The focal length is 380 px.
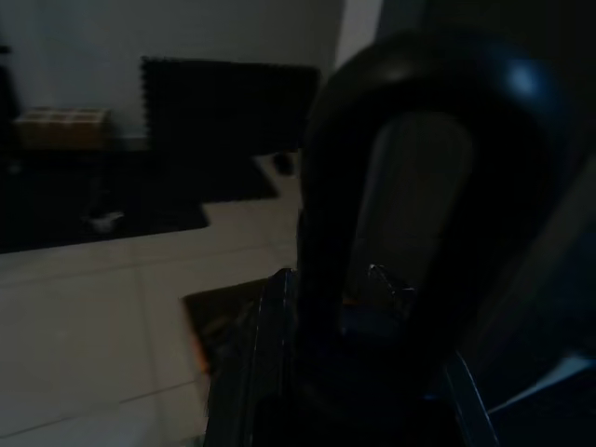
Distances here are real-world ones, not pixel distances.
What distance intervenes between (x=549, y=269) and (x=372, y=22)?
714mm

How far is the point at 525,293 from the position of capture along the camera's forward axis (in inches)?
33.97

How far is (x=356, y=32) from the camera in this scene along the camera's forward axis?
1007 millimetres

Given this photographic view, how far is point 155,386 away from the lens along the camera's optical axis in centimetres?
108.0

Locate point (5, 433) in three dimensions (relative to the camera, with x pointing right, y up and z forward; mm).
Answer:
(-718, -520, 914)

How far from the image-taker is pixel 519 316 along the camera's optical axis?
2.934 feet

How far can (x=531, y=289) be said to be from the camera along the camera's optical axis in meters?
0.861

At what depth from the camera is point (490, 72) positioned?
0.371 feet

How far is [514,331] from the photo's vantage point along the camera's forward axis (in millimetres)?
917

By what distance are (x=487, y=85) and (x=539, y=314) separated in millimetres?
964

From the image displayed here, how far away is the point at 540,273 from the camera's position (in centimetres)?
84.2

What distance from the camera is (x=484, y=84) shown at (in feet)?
0.374

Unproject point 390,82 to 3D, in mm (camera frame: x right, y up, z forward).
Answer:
(28, 44, 121)

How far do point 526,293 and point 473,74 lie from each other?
906 mm

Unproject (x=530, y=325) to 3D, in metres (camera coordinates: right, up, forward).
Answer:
(0.550, -0.256, 0.905)
